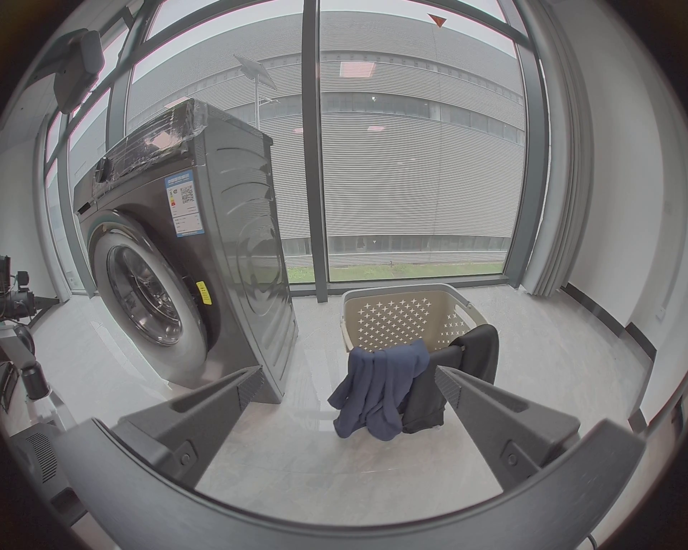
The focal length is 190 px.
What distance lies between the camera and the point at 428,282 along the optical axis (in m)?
1.187

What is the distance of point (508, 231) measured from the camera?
1106mm

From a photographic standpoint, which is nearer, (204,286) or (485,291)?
(204,286)

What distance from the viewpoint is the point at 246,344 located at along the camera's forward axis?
1.282 feet

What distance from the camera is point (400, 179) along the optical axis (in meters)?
0.951

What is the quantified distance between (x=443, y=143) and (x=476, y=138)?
251 millimetres

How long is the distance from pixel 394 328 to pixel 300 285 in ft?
2.387

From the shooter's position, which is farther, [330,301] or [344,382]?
[330,301]

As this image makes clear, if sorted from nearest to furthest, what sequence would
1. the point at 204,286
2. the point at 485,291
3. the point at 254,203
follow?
1. the point at 204,286
2. the point at 254,203
3. the point at 485,291

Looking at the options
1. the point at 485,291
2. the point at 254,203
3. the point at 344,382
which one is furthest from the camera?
the point at 485,291

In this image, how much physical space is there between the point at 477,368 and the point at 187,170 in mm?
700

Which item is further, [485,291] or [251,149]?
[485,291]

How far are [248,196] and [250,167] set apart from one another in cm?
8.0

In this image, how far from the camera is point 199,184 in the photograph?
0.234 m

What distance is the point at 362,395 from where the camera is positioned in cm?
35.7

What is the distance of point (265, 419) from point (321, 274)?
726mm

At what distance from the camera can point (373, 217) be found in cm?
104.9

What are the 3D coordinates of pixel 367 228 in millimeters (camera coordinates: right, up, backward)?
(133, 272, -1076)

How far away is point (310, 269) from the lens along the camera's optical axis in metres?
1.153

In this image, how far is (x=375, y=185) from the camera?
37.92 inches

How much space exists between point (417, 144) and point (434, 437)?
4.262 ft

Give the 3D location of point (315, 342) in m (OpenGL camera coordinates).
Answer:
(-0.134, -0.310, -0.825)

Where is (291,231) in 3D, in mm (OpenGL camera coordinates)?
(-300, 250, -1032)
